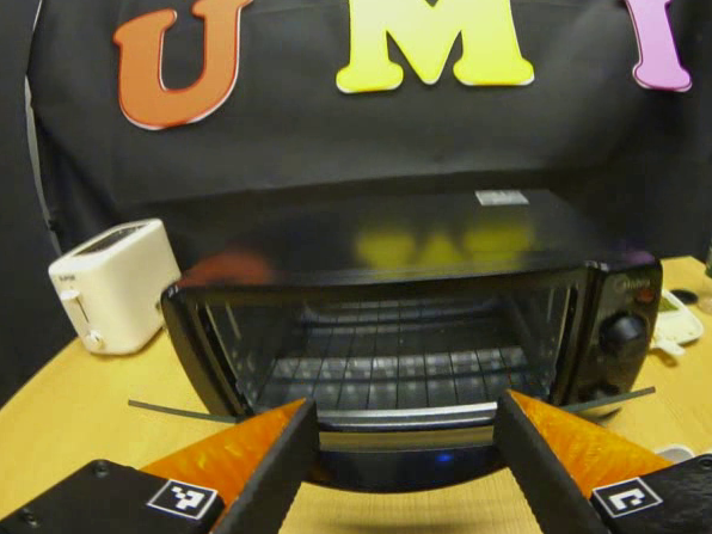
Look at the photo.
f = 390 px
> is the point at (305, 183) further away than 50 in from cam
No
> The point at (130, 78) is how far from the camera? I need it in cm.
54.0 cm
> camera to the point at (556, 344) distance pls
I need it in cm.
21.1 cm
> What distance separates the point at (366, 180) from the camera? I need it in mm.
575 mm
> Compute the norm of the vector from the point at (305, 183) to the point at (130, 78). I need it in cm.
43.5 cm
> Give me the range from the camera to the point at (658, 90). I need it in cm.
45.1 cm
